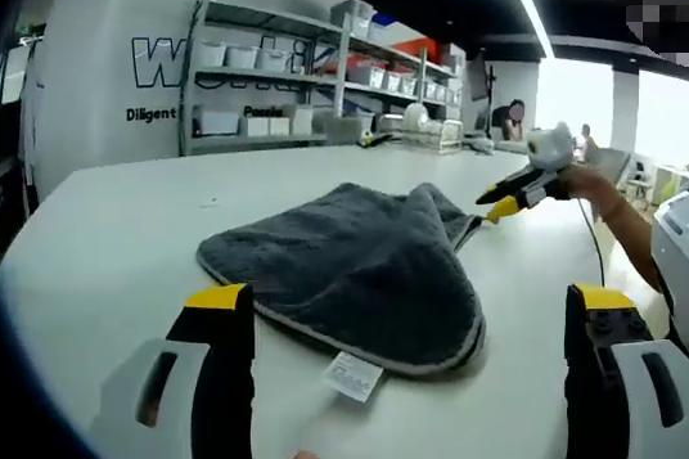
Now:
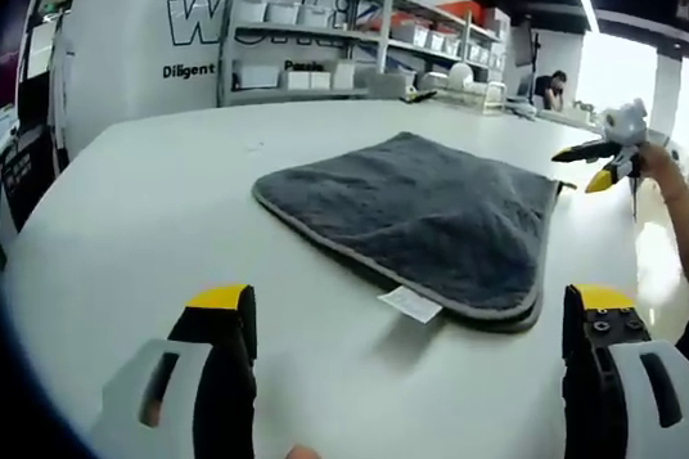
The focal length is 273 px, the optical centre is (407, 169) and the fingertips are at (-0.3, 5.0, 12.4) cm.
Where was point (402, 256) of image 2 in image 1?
[339, 320]
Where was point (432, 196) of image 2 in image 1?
[370, 250]
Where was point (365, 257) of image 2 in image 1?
[302, 325]
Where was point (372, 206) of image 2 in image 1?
[311, 268]
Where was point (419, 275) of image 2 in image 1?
[357, 338]
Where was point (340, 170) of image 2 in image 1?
[280, 230]
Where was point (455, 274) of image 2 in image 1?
[392, 331]
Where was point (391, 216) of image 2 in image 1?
[329, 277]
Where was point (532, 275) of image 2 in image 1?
[467, 321]
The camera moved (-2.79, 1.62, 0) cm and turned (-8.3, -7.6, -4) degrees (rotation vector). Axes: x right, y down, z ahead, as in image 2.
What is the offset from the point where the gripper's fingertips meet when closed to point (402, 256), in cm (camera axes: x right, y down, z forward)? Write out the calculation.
In image 1: (339, 320)
Lens distortion: too large to triangulate
Estimated depth: about 19.6 cm
Right of the camera: about -0.4 cm
Down from the camera: about 6.5 cm
From the fingertips = (right, down, depth) - fingertips = (-0.4, 6.5, 19.6) - (-0.3, 5.0, 12.4) = (-0.1, 1.5, 7.2) cm
Between the fingers? no
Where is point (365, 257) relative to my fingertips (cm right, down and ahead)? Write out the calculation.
In image 1: (302, 325)
Lens distortion: too large to triangulate
Estimated depth: about 19.6 cm
Right of the camera: about -3.1 cm
Down from the camera: about 6.6 cm
From the fingertips = (right, down, depth) - fingertips = (-3.1, 6.6, 19.6) - (-0.3, 5.0, 12.4) = (-2.8, 1.6, 7.2) cm
Between the fingers? no
